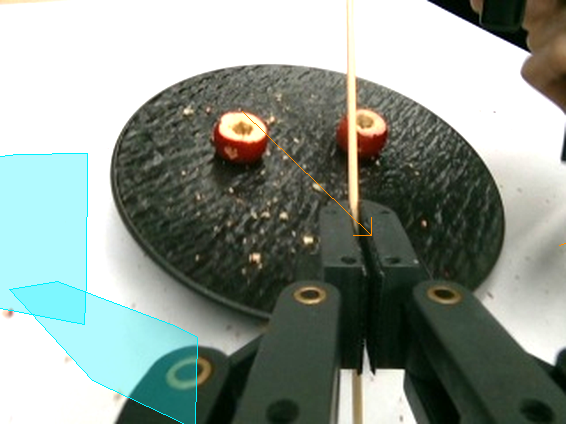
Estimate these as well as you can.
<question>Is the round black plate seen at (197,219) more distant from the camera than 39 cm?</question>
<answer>nope</answer>
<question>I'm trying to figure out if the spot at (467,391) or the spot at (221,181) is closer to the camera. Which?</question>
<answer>the spot at (467,391)</answer>
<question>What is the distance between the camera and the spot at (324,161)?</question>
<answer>23.0 cm</answer>
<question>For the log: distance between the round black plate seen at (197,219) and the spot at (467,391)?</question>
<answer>14.6 cm</answer>
